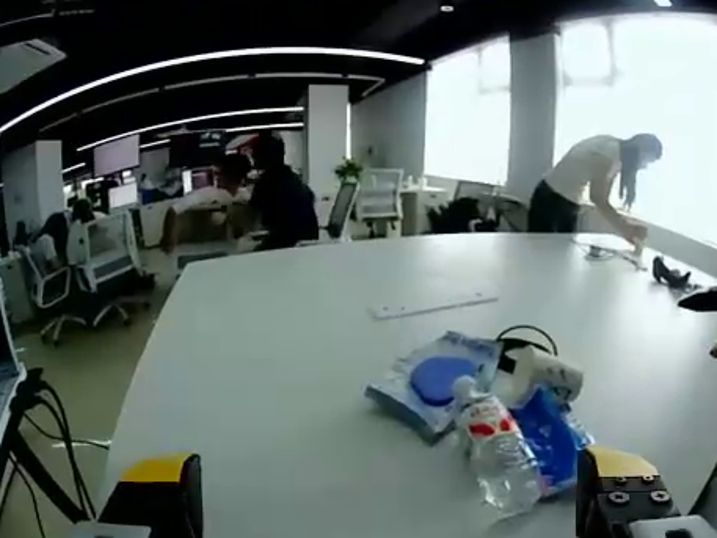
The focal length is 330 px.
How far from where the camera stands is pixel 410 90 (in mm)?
4637

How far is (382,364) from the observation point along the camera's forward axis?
0.47 meters

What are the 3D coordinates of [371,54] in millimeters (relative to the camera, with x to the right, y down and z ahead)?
(116, -2925, 3818)

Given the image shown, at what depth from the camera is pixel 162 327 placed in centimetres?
59.6

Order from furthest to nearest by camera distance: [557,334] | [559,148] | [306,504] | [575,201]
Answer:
[559,148], [575,201], [557,334], [306,504]

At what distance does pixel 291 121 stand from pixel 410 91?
7.953 feet

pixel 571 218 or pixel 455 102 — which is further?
pixel 455 102

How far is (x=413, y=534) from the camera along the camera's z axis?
0.700ft

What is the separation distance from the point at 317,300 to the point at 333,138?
5.55 meters

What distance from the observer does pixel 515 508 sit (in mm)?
221

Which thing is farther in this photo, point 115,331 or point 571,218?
point 115,331

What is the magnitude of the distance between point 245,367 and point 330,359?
0.430 ft

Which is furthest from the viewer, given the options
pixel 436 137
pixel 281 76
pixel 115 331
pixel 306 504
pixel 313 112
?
pixel 313 112

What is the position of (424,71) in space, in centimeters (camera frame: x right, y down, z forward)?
(90.1, -295.7, 423.1)

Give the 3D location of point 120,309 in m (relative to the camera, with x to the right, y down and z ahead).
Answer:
(-1.990, 0.256, 2.235)

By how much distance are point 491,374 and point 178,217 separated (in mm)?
2247

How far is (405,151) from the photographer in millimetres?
4977

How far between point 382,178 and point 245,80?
3.41 m

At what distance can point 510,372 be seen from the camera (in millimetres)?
433

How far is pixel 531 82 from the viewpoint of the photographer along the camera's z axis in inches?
101.87

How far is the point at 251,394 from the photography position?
40.5cm

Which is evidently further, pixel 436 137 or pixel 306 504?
pixel 436 137

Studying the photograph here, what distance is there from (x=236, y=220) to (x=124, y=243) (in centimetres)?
110.1
